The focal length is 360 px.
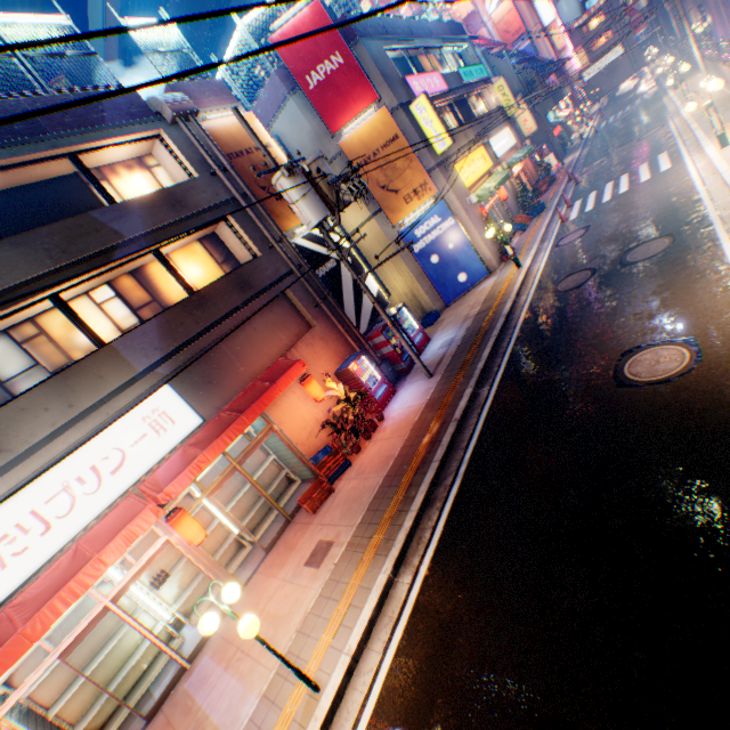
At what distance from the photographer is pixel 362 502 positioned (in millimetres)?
9180

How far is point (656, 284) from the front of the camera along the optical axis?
9125mm

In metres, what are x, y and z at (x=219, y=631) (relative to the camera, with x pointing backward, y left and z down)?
(-8.59, 3.42, 6.27)

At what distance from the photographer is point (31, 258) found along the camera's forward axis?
327 inches

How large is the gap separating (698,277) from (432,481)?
763 centimetres

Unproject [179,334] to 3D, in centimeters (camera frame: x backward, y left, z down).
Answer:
(-997, 506, -83)

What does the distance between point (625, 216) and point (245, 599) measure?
708 inches

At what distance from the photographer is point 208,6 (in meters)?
24.0

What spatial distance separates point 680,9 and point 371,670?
99.5ft

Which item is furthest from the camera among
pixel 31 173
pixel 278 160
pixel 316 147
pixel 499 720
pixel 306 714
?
pixel 316 147

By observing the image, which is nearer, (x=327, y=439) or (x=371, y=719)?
(x=371, y=719)

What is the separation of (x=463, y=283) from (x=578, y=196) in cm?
936

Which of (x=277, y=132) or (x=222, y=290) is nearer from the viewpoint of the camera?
(x=222, y=290)

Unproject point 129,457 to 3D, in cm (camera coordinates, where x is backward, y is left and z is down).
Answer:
(-865, 558, 220)

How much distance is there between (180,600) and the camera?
9617 millimetres

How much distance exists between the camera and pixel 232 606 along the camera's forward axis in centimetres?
911

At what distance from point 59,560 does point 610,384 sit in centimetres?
1140

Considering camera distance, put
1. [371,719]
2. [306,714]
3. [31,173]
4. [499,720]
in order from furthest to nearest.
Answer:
1. [31,173]
2. [306,714]
3. [371,719]
4. [499,720]

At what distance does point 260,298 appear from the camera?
1197cm

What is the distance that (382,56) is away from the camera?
16.6 meters

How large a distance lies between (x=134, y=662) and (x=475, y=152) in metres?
25.9

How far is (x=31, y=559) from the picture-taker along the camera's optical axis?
7.16 metres

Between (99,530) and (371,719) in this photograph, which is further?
(99,530)
